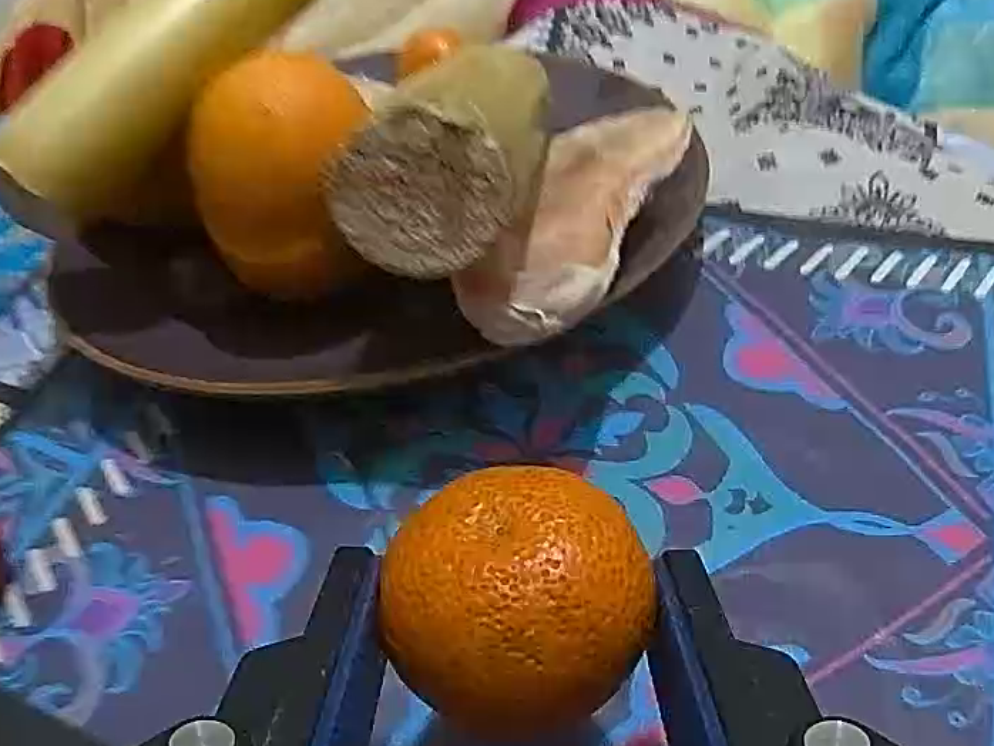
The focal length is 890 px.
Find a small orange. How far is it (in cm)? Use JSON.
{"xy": [516, 601], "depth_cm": 10.3}
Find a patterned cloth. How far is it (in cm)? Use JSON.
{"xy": [887, 417], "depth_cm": 18.8}
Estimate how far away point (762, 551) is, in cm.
16.7
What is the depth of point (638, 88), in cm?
27.6
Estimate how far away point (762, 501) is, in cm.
17.6
